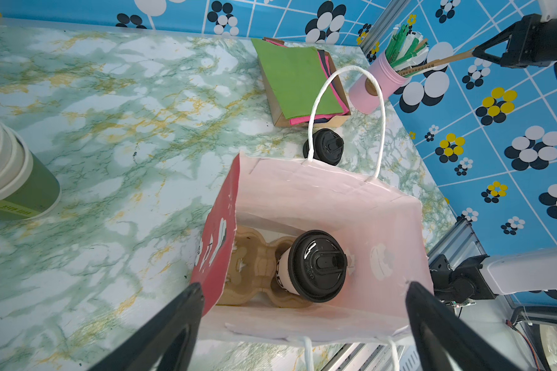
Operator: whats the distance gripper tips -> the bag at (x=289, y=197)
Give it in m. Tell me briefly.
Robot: 0.178 meters from the fingertips.
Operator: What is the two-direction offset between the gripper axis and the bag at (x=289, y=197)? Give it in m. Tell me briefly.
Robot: Go 0.015 meters to the left and 0.060 meters down.
